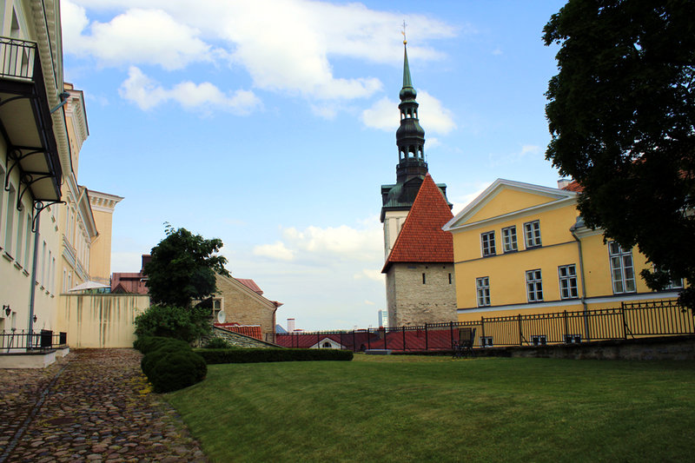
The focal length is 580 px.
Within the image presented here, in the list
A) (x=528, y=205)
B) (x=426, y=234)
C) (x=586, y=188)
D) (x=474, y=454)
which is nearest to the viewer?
(x=474, y=454)

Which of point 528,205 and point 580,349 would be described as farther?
point 528,205

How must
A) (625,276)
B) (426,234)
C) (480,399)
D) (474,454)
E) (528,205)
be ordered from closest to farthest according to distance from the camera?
1. (474,454)
2. (480,399)
3. (625,276)
4. (528,205)
5. (426,234)

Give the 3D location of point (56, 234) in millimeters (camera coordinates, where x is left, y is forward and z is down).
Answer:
(13115, 25938, 156)

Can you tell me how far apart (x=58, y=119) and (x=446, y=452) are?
1908 cm

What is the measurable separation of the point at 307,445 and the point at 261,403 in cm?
316

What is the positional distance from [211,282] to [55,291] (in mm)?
8537

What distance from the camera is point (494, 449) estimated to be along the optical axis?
5.82 m

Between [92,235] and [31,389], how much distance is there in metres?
40.2

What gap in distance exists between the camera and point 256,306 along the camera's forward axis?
5175cm

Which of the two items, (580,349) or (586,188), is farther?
(580,349)

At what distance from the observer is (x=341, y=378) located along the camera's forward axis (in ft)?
39.8

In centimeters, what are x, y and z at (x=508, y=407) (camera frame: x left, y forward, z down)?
(-197, 703, 215)

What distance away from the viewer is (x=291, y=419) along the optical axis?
8.55 m

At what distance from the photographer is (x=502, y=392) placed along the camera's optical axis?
8.23m

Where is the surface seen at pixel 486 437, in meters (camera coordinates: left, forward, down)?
(-1.48, 6.16, 2.20)

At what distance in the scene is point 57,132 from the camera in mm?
20891

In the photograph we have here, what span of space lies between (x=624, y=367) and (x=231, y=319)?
41.0 m

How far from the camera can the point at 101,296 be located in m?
28.6

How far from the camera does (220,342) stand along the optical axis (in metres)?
28.7

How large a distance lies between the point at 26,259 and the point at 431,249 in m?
35.9

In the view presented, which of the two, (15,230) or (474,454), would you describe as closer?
(474,454)

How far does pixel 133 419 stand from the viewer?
10.1 metres
